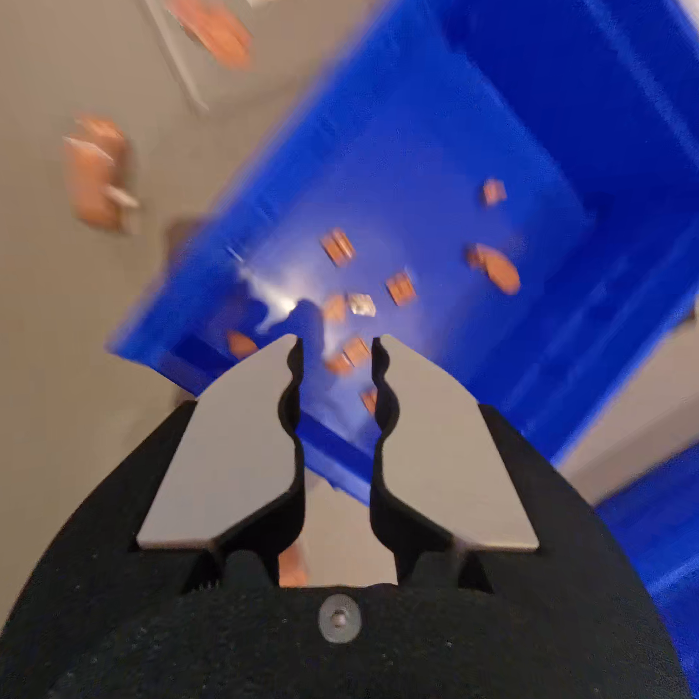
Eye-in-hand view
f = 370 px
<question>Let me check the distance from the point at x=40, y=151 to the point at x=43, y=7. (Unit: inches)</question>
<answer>The Euclidean distance from the point at x=40, y=151 to the point at x=43, y=7 measures 2.9 inches.</answer>
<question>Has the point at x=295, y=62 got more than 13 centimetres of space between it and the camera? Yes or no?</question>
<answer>Yes</answer>
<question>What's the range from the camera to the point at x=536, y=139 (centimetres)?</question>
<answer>In this image, the depth of the point at x=536, y=139 is roughly 27.9 centimetres.</answer>
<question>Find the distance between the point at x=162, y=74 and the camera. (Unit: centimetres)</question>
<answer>The camera is separated from the point at x=162, y=74 by 22.3 centimetres.</answer>
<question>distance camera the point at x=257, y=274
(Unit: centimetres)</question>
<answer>The estimated depth of the point at x=257, y=274 from the camera is 24.9 centimetres.</answer>
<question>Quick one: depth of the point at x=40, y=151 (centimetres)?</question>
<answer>The point at x=40, y=151 has a depth from the camera of 21.4 centimetres.</answer>
